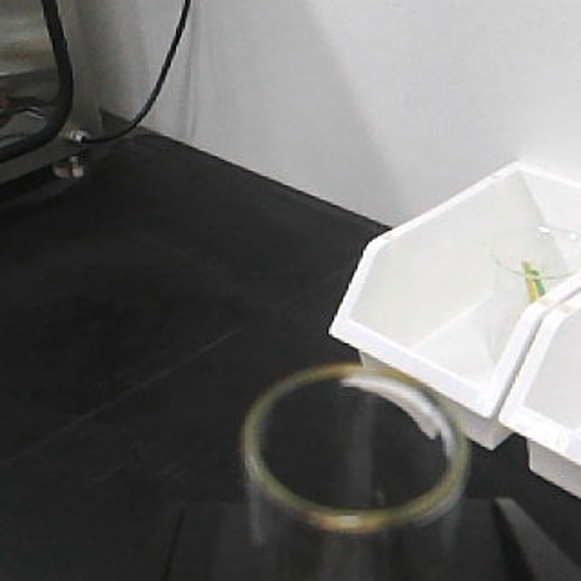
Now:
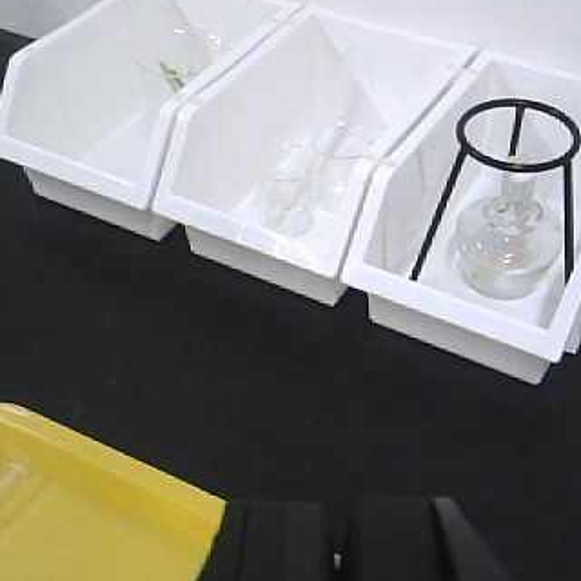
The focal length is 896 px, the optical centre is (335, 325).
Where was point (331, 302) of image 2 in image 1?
out of view
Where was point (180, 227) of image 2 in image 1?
[521, 440]
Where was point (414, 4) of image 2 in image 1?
out of view
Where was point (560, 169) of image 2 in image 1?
out of view
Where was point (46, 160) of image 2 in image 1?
[385, 348]
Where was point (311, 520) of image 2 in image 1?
on the gripper
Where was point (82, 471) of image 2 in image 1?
out of view
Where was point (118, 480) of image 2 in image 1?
out of view
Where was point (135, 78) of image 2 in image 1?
[479, 271]
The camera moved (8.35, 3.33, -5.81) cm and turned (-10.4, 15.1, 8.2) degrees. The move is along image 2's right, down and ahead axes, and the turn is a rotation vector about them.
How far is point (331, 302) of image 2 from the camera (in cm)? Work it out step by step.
Match in image 1: out of view, so can't triangulate
Depth by eye ≈ 66.3 cm
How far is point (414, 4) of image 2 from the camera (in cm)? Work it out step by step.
Match in image 1: out of view, so can't triangulate
Depth by eye ≈ 71.6 cm
